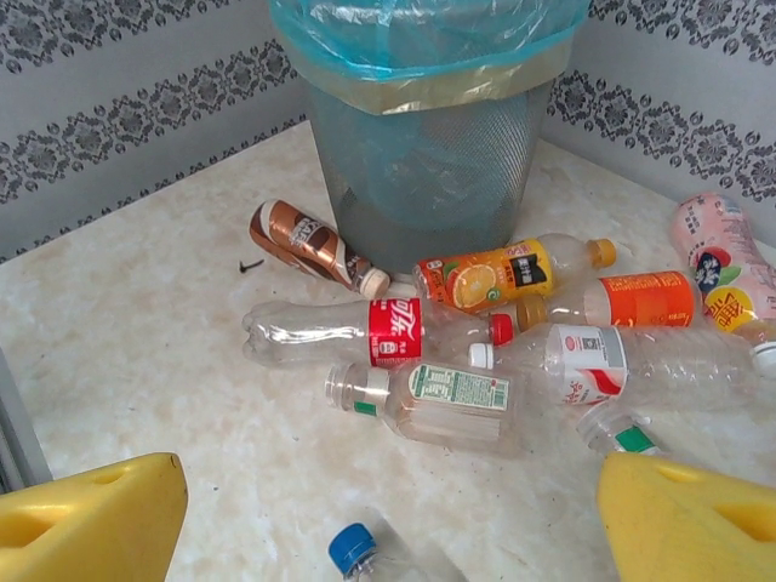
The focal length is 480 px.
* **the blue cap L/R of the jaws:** left
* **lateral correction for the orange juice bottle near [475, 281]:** right
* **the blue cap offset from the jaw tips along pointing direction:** 15 cm
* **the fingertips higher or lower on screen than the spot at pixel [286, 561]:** higher
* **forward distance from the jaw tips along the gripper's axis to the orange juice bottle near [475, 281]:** 34 cm
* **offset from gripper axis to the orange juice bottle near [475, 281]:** right 8 cm and down 11 cm
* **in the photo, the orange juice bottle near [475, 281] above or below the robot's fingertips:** above
